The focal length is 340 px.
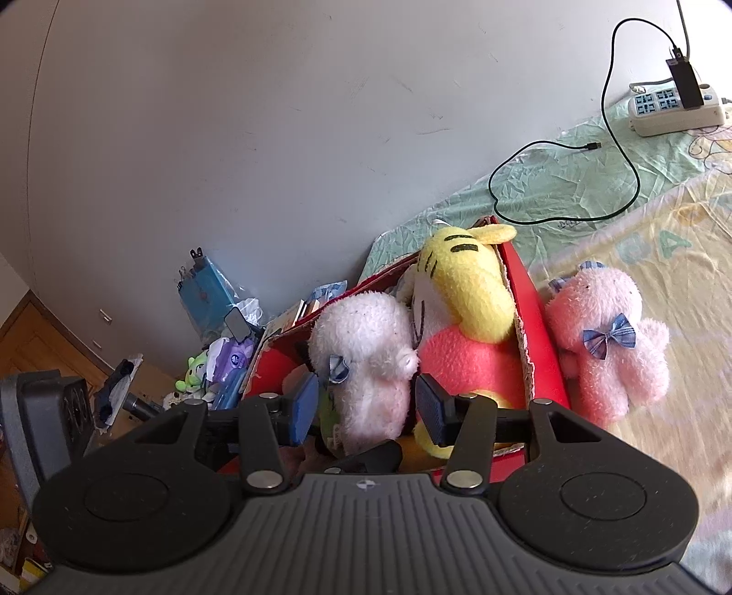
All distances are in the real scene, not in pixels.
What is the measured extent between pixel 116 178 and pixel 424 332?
102.8 cm

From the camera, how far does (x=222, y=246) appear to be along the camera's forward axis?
0.856 metres

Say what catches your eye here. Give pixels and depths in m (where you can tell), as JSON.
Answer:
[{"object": "white power strip", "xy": [672, 110]}, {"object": "yellow tiger plush", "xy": [466, 294], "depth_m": 0.166}, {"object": "blue bow", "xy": [338, 370], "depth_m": 0.212}, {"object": "cluttered stand", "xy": [219, 348], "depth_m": 0.828}, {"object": "black cable", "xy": [546, 220]}, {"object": "red cardboard box", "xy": [535, 320]}]

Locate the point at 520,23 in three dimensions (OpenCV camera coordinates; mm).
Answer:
(247, -442, 376)

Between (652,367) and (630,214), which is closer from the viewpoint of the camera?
(652,367)

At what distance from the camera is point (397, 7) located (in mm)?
407

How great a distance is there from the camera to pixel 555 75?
42.1 cm

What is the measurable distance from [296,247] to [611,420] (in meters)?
0.744

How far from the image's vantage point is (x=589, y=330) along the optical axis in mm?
200

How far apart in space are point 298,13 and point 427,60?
0.245 m

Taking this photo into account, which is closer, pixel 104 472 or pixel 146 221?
pixel 104 472

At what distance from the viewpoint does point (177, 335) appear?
125.6 cm

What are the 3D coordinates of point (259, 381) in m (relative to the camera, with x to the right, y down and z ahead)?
(-0.118, 0.093, 0.351)

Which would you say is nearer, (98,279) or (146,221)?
(146,221)

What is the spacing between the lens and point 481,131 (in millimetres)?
532

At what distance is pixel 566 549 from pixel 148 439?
0.087 metres

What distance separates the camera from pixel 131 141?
2.202 ft

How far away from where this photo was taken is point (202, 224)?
819mm
